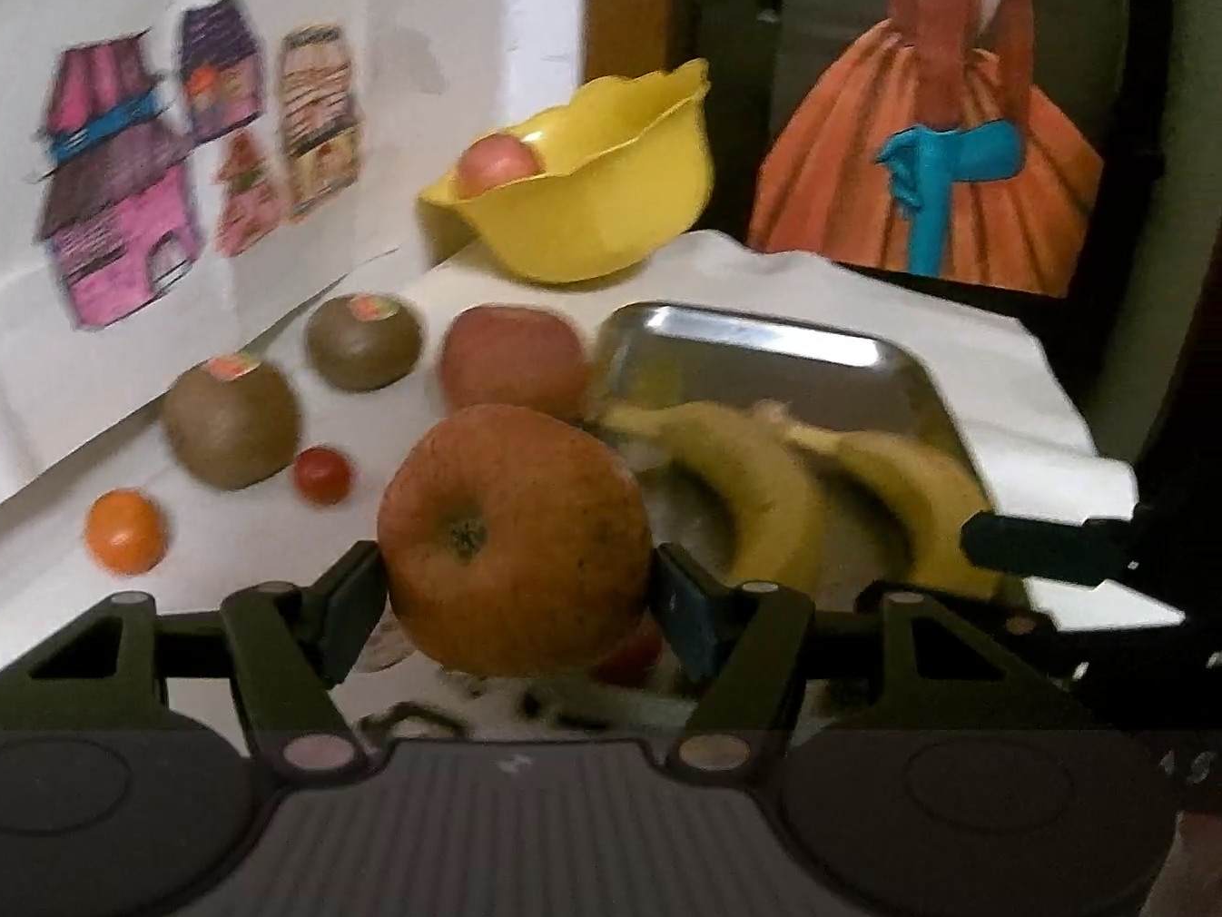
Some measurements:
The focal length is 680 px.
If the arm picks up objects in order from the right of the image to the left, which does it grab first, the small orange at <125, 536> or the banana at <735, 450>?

the banana

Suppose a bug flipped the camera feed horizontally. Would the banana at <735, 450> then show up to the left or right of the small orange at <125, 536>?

left

